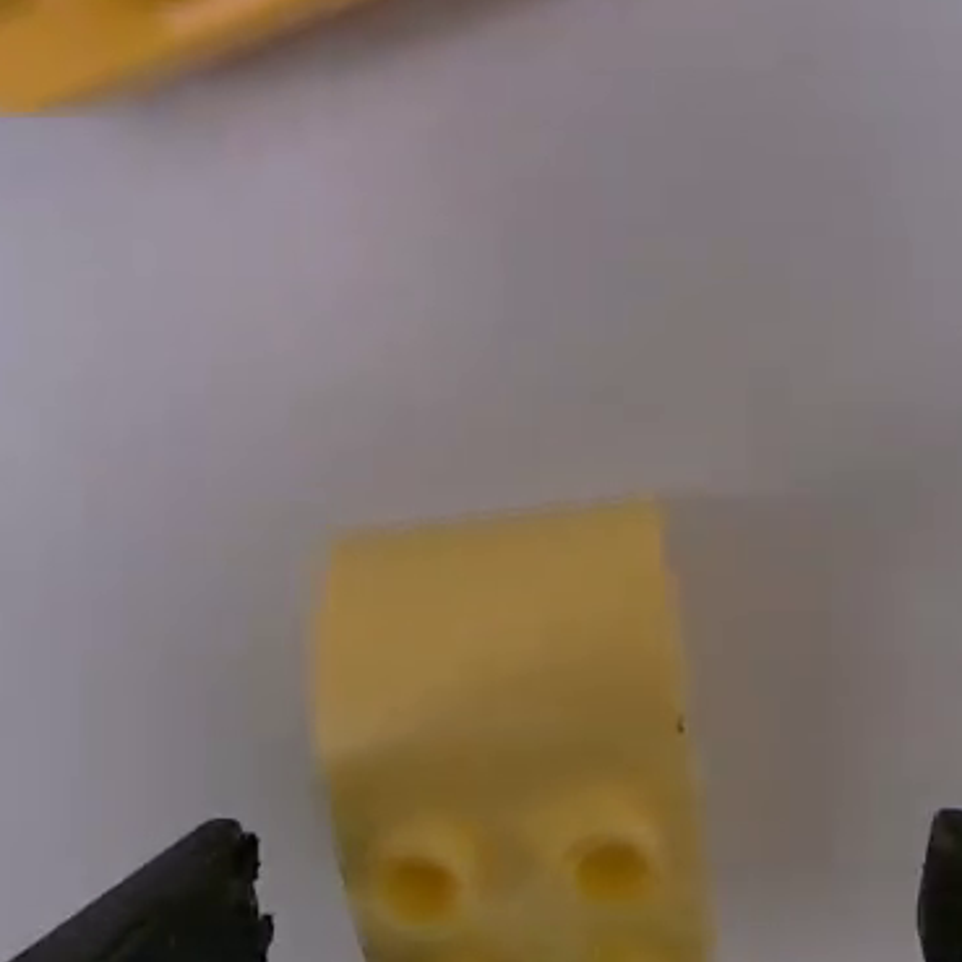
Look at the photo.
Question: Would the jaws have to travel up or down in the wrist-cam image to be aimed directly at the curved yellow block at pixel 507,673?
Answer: up

